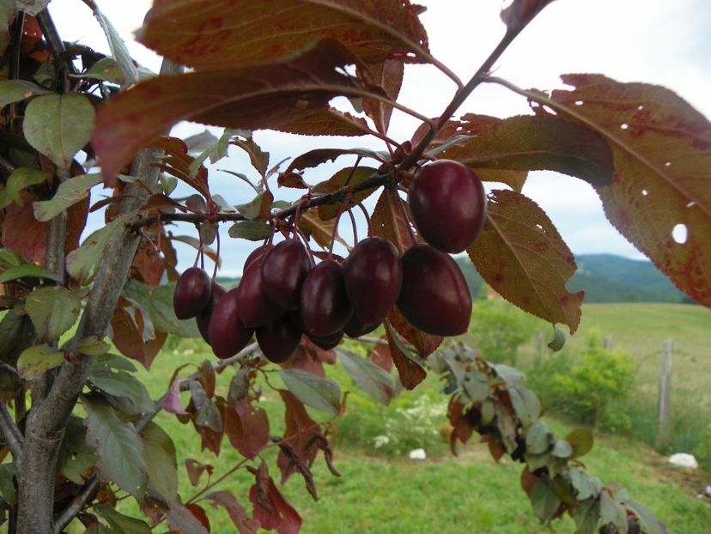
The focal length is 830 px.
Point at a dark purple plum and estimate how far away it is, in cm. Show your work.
Location: (447, 205)
Endpoints: (438, 160), (458, 251)
Size in pixels = sqrt((458 - 438)**2 + (251 - 160)**2) = 93 px
Real size ~ 2.9 cm
Distance from the camera = focal length * real size / size in pixels = 830 * 2.9 / 93 = 25.9 cm
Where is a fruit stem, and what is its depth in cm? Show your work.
Location: (216, 255)
Endpoints: (214, 281), (218, 225)
Size in pixels = sqrt((218 - 214)**2 + (281 - 225)**2) = 56 px
Real size ~ 2.5 cm
Distance from the camera = focal length * real size / size in pixels = 830 * 2.5 / 56 = 37.1 cm
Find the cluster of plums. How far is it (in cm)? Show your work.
Location: (349, 284)
Endpoints: (199, 328), (483, 222)
Size in pixels = sqrt((483 - 199)**2 + (328 - 222)**2) = 303 px
Real size ~ 10.1 cm
Distance from the camera = focal length * real size / size in pixels = 830 * 10.1 / 303 = 27.7 cm
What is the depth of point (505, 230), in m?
0.312
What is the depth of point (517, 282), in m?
0.318
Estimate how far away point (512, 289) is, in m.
0.320
